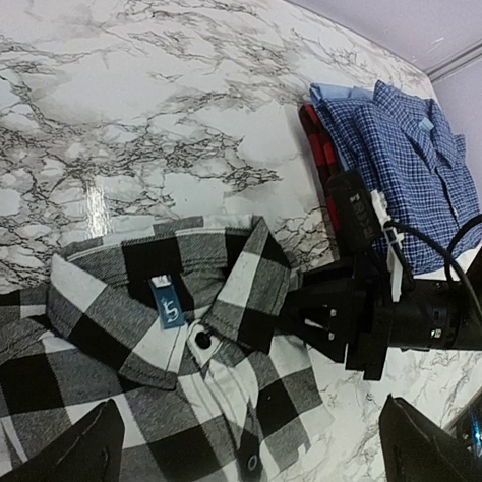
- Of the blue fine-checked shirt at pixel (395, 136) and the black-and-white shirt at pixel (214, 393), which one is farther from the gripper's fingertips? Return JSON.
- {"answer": "blue fine-checked shirt"}
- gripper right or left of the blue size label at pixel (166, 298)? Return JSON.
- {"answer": "right"}
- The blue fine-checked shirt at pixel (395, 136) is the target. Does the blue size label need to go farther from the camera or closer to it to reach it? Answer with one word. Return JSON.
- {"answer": "farther"}
